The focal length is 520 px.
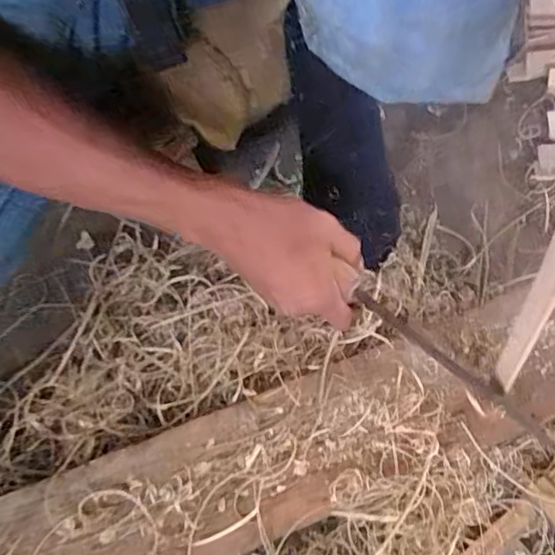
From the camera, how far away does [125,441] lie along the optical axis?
0.47m

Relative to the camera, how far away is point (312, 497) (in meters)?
0.38

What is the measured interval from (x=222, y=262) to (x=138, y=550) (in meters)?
0.26

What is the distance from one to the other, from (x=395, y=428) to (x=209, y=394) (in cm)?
16.1

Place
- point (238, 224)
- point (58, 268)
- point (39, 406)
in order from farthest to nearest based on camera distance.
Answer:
point (58, 268)
point (39, 406)
point (238, 224)

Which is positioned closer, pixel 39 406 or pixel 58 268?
pixel 39 406

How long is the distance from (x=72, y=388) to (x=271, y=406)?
190mm

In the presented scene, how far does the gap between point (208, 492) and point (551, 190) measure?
0.42 metres

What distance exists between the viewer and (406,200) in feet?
1.74

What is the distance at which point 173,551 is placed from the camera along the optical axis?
1.283 feet

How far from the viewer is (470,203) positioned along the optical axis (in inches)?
20.24

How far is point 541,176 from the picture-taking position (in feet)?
1.65

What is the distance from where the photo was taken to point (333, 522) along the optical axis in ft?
1.36

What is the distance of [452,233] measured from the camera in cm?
50.3

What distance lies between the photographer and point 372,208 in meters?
0.51

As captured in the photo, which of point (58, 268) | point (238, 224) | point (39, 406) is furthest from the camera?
point (58, 268)

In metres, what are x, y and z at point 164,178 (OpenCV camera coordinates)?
(-0.062, -0.053, 0.371)

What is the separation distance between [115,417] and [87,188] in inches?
7.90

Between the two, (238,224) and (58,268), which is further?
(58,268)

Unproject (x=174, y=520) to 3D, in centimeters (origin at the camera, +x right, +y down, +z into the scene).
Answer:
(-7.8, 18.9, 40.4)

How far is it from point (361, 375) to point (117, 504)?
21.4cm

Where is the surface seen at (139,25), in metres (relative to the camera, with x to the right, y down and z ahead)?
(-0.077, -0.150, 0.413)
